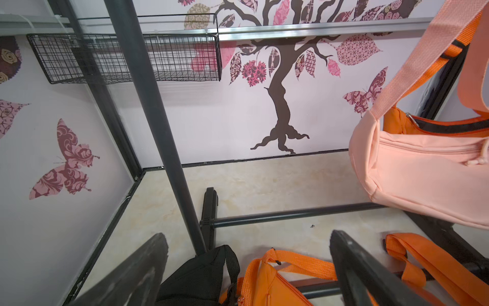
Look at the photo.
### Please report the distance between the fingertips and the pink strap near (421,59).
27.7 cm

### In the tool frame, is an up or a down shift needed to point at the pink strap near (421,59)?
up

